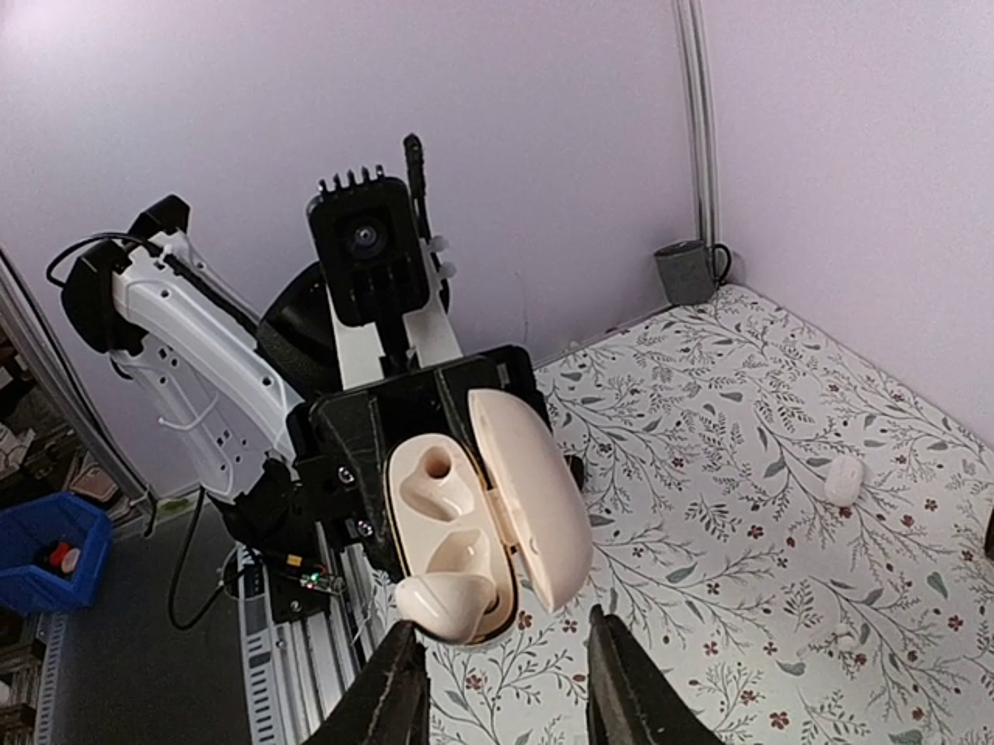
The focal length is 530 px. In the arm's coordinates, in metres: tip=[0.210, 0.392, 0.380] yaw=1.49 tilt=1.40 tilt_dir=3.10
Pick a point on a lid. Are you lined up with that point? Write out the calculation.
Lid: at (536, 497)
Spot straight below the gripper: (508, 644)
Error right in the image ~ 0.009 m
Error up in the image ~ 0.022 m
Image right, in the arm's axes = (cos(yaw), sin(yaw)) = (cos(1.49), sin(1.49)) = (0.081, 0.997)
Image up, in the arm's axes = (-sin(yaw), cos(yaw)) = (-0.997, 0.081)
Move = error right * image right + error up * image up = 0.009 * (0.081, 0.997) + 0.022 * (-0.997, 0.081) = (-0.021, 0.011) m
Goal = tip + move = (0.210, 0.392) + (-0.021, 0.011) = (0.189, 0.403) m
Distance to move = sqrt((-0.021)**2 + 0.011**2) = 0.024 m
Lined up (within 0.02 m)? 0.024 >= 0.02, so no
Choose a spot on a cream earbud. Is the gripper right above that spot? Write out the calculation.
Cream earbud: at (443, 596)
Spot straight below the gripper: (508, 644)
Error right in the image ~ -0.009 m
Error up in the image ~ 0.004 m
Image right, in the arm's axes = (cos(yaw), sin(yaw)) = (cos(1.49), sin(1.49)) = (0.081, 0.997)
Image up, in the arm's axes = (-sin(yaw), cos(yaw)) = (-0.997, 0.081)
Move = error right * image right + error up * image up = -0.009 * (0.081, 0.997) + 0.004 * (-0.997, 0.081) = (-0.005, -0.009) m
Goal = tip + move = (0.210, 0.392) + (-0.005, -0.009) = (0.205, 0.383) m
Distance to move = sqrt((-0.005)**2 + (-0.009)**2) = 0.010 m
Lined up (within 0.02 m)? 0.010 < 0.02, so yes
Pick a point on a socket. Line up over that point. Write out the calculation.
Socket: at (437, 467)
Spot straight below the gripper: (508, 644)
Error right in the image ~ -0.016 m
Error up in the image ~ 0.044 m
Image right, in the arm's axes = (cos(yaw), sin(yaw)) = (cos(1.49), sin(1.49)) = (0.081, 0.997)
Image up, in the arm's axes = (-sin(yaw), cos(yaw)) = (-0.997, 0.081)
Move = error right * image right + error up * image up = -0.016 * (0.081, 0.997) + 0.044 * (-0.997, 0.081) = (-0.045, -0.012) m
Goal = tip + move = (0.210, 0.392) + (-0.045, -0.012) = (0.165, 0.380) m
Distance to move = sqrt((-0.045)**2 + (-0.012)**2) = 0.047 m
Lined up before the move (within 0.02 m)? 0.047 >= 0.02, so no
